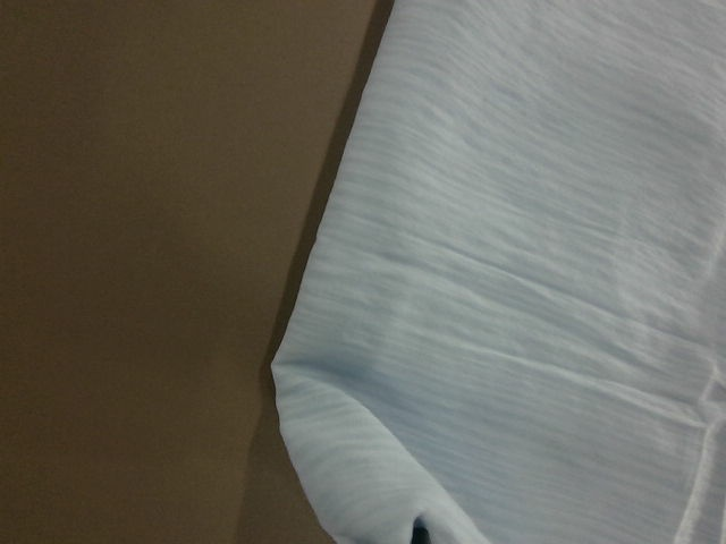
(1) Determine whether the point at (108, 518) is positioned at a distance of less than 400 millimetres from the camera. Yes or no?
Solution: yes
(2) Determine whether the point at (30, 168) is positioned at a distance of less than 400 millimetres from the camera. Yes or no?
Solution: yes
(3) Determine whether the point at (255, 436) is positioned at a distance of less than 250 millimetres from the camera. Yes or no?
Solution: yes
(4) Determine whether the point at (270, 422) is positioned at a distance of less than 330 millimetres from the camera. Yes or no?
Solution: yes
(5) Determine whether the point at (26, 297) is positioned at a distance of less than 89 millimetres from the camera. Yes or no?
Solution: no
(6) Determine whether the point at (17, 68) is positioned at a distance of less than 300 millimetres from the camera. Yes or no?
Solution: yes
